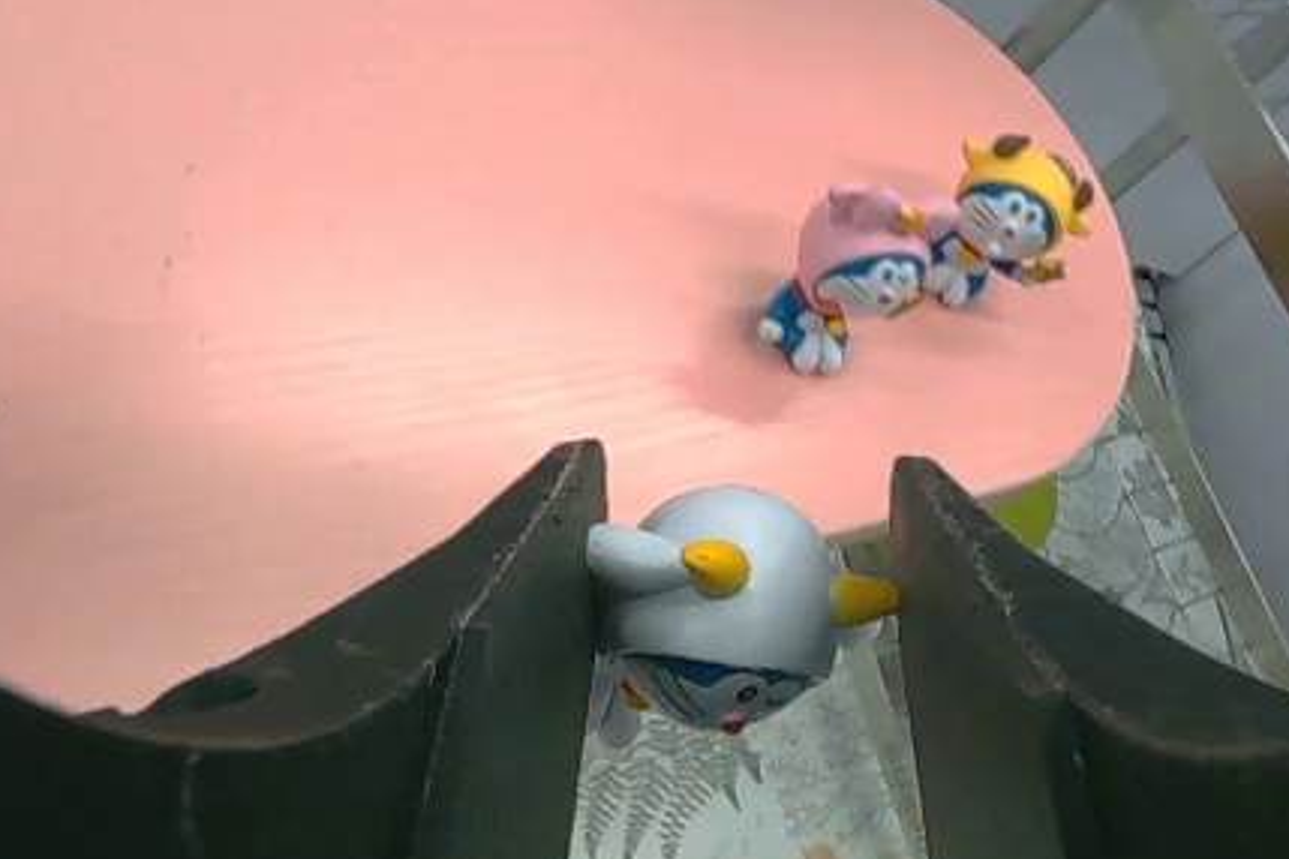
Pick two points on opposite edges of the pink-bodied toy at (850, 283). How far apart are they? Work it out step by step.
Real size ≈ 2.5 cm
Endpoints: (798, 260), (904, 308)
Apparent size = √((904 - 798)² + (308 - 260)²) = 116 px
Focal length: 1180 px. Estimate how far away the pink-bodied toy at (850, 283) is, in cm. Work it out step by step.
Depth = focal length · real size / apparent size = 1180 · 2.5 / 116 = 25.4 cm
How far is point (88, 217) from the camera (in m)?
0.217
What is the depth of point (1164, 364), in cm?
95.9
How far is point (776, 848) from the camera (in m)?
0.594
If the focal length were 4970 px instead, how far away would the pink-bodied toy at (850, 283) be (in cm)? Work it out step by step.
Depth = focal length · real size / apparent size = 4970 · 2.5 / 116 = 107.1 cm
